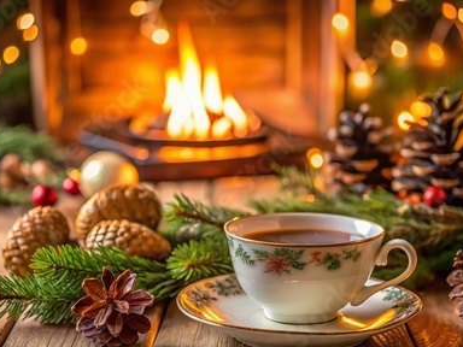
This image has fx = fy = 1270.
**Before I go further, how long is the gold ornament ball near 105,172?**
Approximately 2.0 inches.

**Can u tell how long the white teacup is**
Approximately 4.5 inches.

**The gold ornament ball near 105,172 or the green fir sprig near 89,264: which one is nearer the camera?**
The green fir sprig.

**Along the viewing direction, how far away is the white teacup?**
Approximately 30.6 inches.

